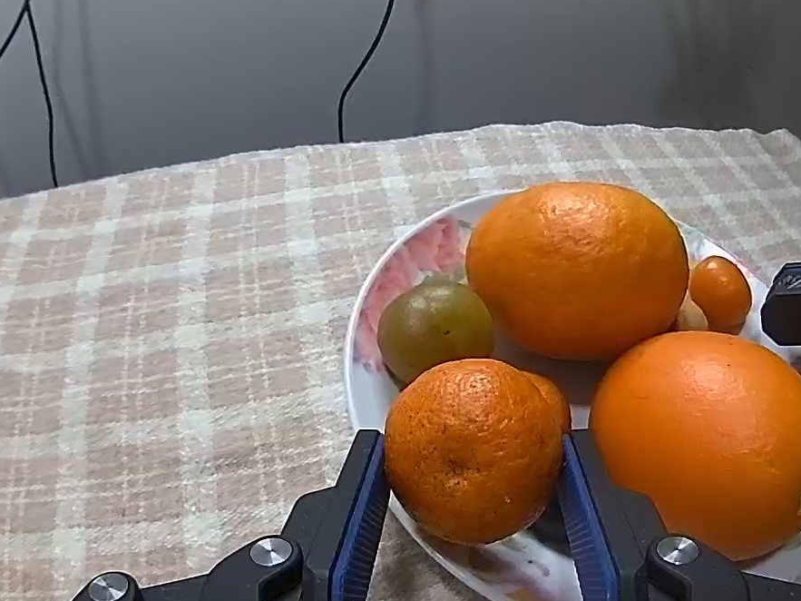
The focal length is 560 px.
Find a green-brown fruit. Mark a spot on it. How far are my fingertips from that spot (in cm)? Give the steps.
Where the fingertips would meet: at (474, 447), depth ≈ 13.1 cm
Green-brown fruit: at (434, 324), depth ≈ 15.3 cm
Forward = object depth - fingertip depth = 15.3 - 13.1 = 2.2 cm
Right of the fingertips ≈ -1.1 cm
Down from the fingertips ≈ -2.9 cm
Straight-line distance = √(forward² + right² + down²) = √(2.2² + (-1.1)² + (-2.9)²) = 3.8 cm
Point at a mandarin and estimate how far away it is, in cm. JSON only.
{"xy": [467, 460], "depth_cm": 10.4}
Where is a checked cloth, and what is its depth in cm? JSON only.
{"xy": [32, 352], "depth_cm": 17.2}
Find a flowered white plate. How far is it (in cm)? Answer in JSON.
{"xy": [366, 306], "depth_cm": 17.5}
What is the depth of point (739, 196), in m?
0.326
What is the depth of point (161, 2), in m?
0.315
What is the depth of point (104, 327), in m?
0.187
